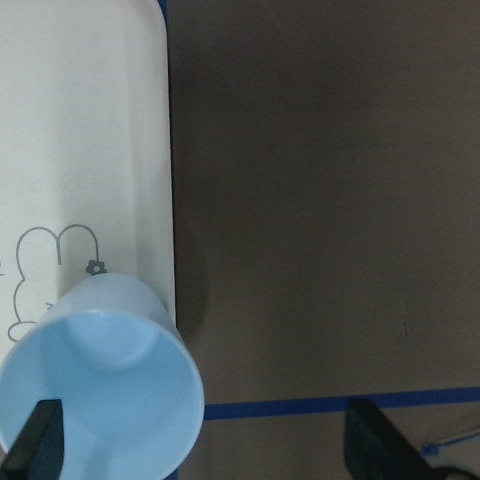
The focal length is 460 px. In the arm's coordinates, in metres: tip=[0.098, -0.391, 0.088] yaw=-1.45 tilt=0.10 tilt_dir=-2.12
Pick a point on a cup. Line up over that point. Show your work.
Cup: at (106, 352)
Where the gripper would land: (204, 392)
Gap right in the picture ≈ -0.042 m
Gap up in the picture ≈ -0.017 m (measured parallel to the ground, though from here the point appears above the landing spot)
Picture right, in the arm's axes = (cos(yaw), sin(yaw)) = (cos(-1.45), sin(-1.45)) = (0.121, -0.993)
Picture up, in the arm's axes = (-sin(yaw), cos(yaw)) = (0.993, 0.121)
Move = gap right × picture right + gap up × picture up = -0.042 × (0.121, -0.993) + (-0.017) × (0.993, 0.121) = (-0.022, 0.040) m
Goal = tip + move = (0.098, -0.391) + (-0.022, 0.040) = (0.076, -0.351) m
Distance to move = √((-0.022)² + 0.040²) = 0.046 m
Lined up to begin with (within 0.02 m)? 0.046 ≥ 0.02, so no
